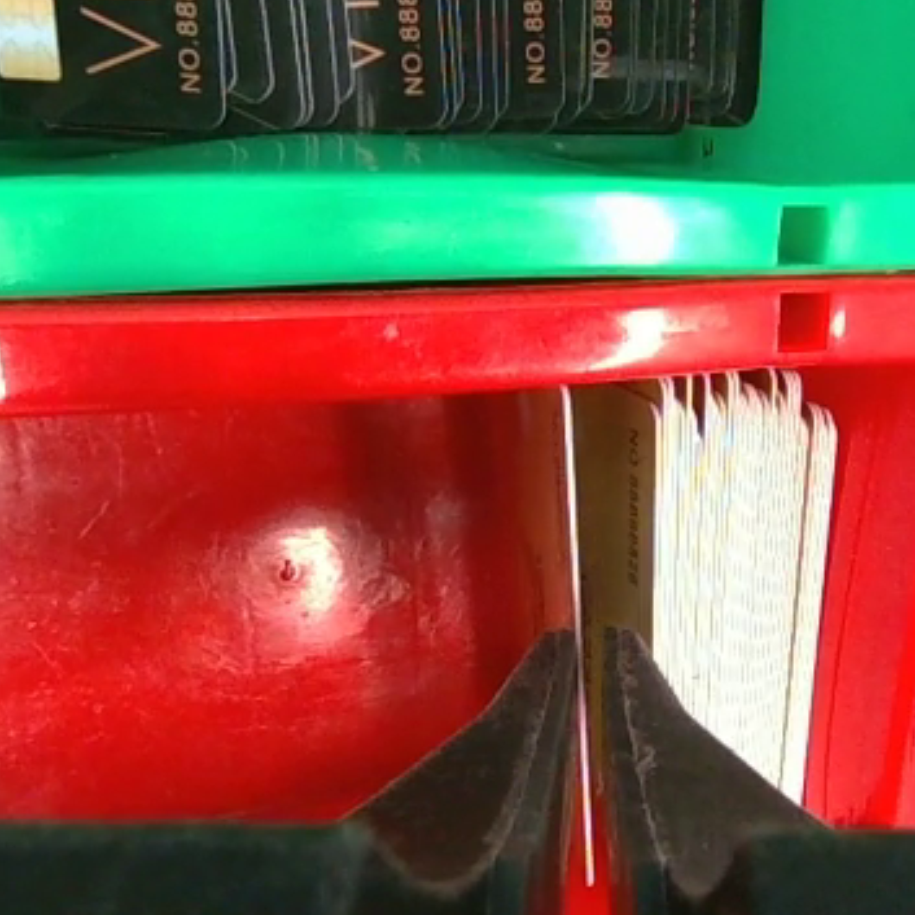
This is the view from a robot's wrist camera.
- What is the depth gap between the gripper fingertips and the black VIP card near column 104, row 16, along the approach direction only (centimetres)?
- Depth-wise, along the approach, the black VIP card near column 104, row 16 lies in front of the fingers by 5.7 centimetres.
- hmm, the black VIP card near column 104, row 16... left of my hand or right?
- In this image, the black VIP card near column 104, row 16 sits on the gripper's left.
